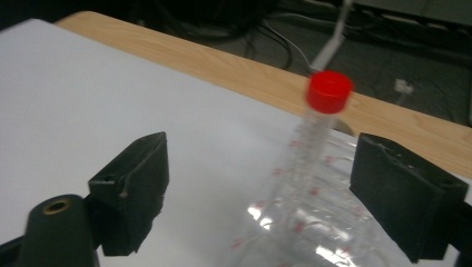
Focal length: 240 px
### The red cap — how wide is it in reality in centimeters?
Best guess: 1.8 cm.

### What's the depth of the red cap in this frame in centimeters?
The depth is 11.2 cm.

